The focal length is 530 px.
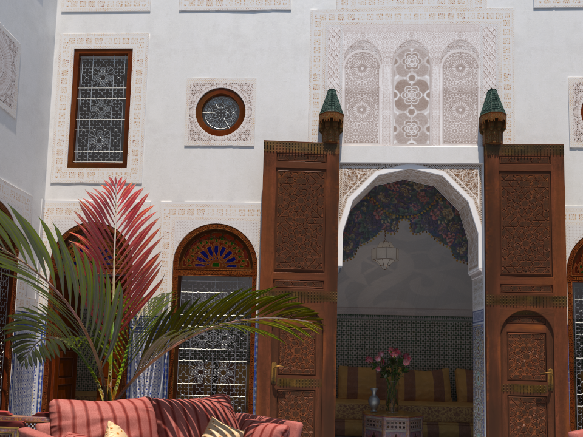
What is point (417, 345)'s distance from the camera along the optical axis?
6.05 metres

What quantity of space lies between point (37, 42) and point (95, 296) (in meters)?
2.40

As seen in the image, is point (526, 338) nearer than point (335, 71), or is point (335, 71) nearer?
point (526, 338)

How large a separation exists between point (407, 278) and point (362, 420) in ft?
6.69

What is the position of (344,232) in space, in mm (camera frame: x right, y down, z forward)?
(426, 115, 4357)

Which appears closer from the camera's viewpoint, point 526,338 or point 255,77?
point 526,338

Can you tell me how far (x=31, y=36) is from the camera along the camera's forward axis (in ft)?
13.8

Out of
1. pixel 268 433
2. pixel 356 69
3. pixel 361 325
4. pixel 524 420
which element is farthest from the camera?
pixel 361 325

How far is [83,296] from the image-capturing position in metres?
2.85

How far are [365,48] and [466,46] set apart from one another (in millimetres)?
778

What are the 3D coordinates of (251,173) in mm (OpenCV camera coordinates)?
(-312, -334, 4217)

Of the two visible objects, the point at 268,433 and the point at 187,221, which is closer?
the point at 268,433

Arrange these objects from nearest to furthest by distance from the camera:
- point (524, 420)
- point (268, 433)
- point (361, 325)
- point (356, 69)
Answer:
point (268, 433), point (524, 420), point (356, 69), point (361, 325)

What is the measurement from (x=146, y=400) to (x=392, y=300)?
395cm

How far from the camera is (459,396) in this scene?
566cm

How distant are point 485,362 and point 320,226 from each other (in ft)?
5.13

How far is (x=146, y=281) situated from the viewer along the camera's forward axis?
313cm

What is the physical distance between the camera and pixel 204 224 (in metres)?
4.13

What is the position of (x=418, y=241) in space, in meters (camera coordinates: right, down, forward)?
(1.50, 0.27, 6.36)

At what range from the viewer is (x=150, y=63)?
4.48 meters

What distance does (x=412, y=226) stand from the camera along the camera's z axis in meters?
4.34

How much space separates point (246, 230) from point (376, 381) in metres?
2.68

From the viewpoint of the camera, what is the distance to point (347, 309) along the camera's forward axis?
619 centimetres
